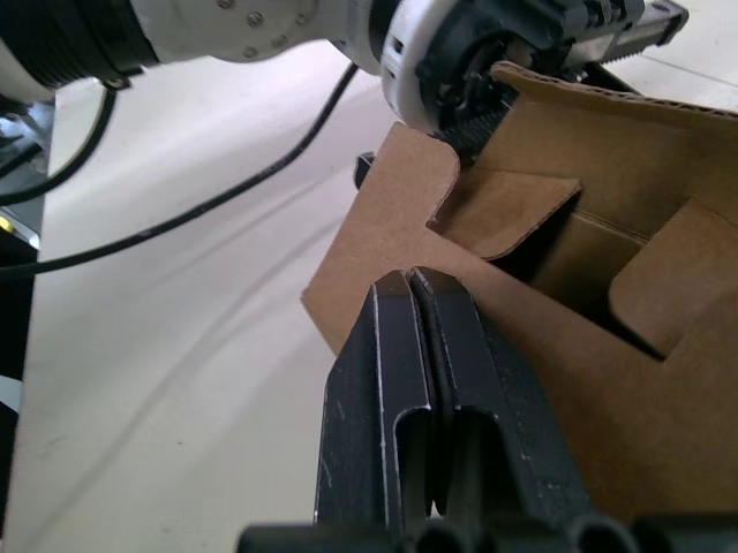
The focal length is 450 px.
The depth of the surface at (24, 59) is 15.3cm.
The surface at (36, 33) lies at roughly 14.9cm from the camera.
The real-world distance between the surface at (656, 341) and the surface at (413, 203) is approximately 6.2cm.
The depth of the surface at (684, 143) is 8.7cm.
